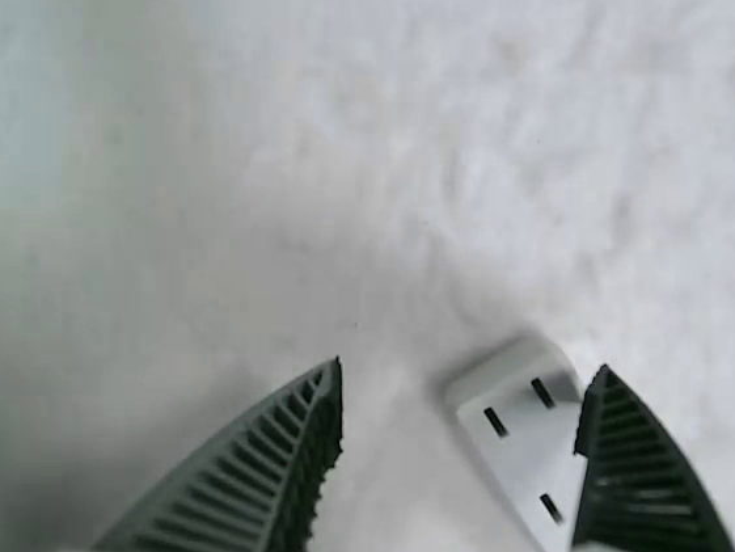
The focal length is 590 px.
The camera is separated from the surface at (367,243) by 15.6 cm.
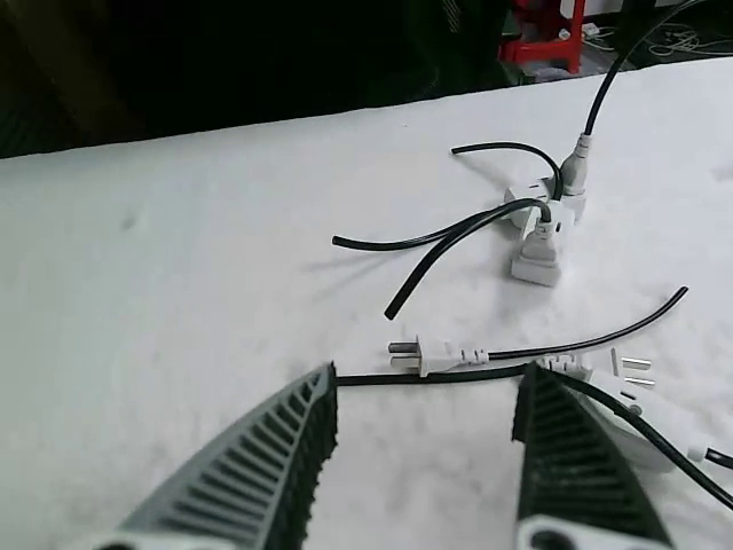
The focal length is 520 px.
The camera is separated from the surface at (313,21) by 50.2 cm.
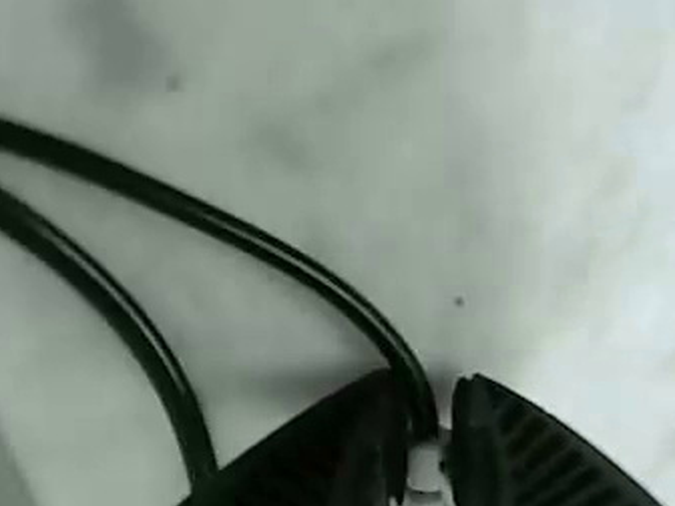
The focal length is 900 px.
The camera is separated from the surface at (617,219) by 11.5 cm.
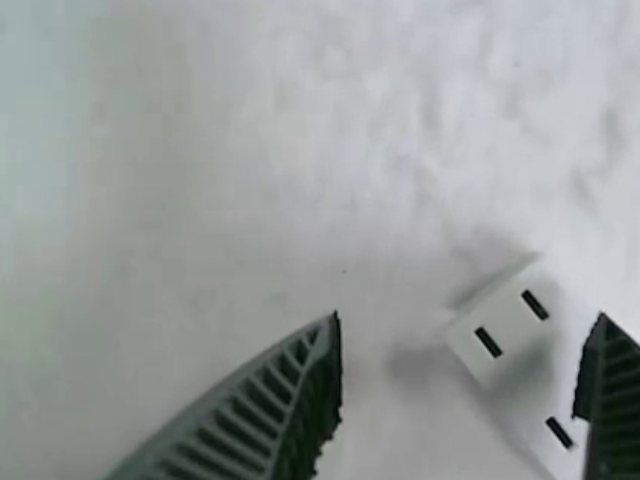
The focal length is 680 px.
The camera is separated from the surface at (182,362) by 17.9 cm.
